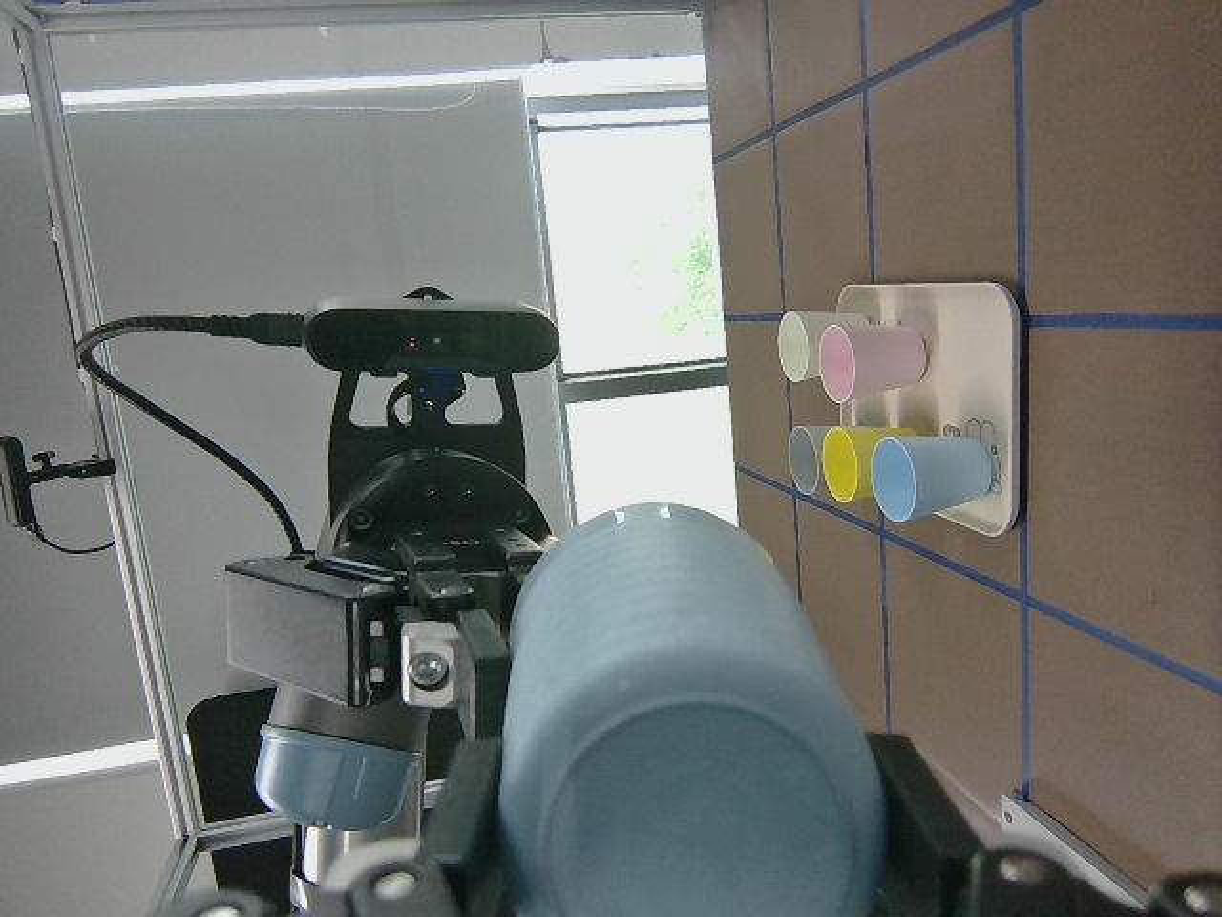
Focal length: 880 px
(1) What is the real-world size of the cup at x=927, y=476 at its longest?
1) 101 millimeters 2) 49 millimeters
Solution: 1
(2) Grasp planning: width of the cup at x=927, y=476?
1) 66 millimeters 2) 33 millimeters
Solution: 1
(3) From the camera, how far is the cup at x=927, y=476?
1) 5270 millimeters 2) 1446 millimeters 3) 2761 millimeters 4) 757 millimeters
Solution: 4
